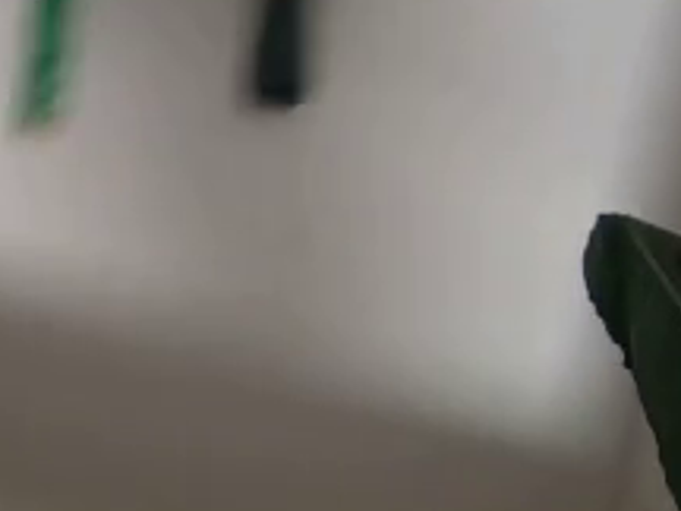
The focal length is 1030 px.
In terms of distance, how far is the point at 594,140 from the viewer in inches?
14.96

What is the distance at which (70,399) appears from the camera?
360mm

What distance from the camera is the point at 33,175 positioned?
35.2cm

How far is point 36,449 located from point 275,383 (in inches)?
3.50

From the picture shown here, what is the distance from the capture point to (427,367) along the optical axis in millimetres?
376

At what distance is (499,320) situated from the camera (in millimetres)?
379

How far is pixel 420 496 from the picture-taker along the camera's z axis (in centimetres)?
38.0

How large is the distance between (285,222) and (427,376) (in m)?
0.073

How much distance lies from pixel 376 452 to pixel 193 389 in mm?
68

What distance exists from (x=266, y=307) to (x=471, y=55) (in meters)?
0.111

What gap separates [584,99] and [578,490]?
13.6 centimetres

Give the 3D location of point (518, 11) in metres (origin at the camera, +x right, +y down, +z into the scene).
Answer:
(0.058, -0.083, 0.373)

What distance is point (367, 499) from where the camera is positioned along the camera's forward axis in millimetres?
378

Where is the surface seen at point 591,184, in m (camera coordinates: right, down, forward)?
(0.083, -0.024, 0.381)

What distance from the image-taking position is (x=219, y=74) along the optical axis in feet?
1.179

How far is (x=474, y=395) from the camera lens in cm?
38.0

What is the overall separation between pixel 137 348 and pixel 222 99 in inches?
3.62

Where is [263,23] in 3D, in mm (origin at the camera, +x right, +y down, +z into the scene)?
(-27, -78, 355)
